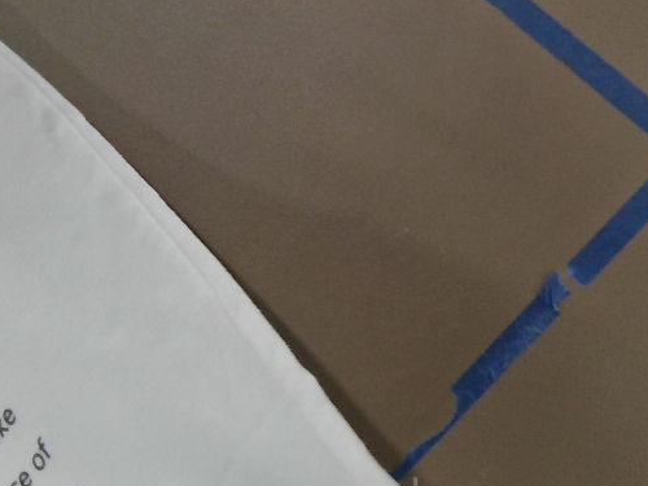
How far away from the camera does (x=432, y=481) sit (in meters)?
0.22

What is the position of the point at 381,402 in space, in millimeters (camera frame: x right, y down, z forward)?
(22, 60, 222)

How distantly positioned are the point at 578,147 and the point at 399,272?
79 millimetres

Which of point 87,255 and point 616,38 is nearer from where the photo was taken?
point 616,38

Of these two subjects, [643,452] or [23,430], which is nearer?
[643,452]

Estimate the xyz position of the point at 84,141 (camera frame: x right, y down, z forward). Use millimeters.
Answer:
(-94, -40, 242)

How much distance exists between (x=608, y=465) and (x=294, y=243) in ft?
0.46

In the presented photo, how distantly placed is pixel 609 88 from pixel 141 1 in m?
0.19

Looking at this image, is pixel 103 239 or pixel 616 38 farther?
pixel 103 239

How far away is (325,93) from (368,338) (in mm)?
96

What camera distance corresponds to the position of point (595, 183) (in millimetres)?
211

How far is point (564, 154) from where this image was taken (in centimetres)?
21.4

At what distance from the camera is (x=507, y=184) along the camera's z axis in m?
0.22

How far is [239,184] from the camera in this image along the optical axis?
0.787 ft

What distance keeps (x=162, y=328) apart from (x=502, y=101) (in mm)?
152

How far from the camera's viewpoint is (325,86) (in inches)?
9.25

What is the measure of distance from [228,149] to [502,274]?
0.12 m

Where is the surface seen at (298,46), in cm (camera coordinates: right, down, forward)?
(-1.0, -7.7, 23.8)

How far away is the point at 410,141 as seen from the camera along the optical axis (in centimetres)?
22.6

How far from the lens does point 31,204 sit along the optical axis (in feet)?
0.79

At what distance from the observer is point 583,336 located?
0.682 ft
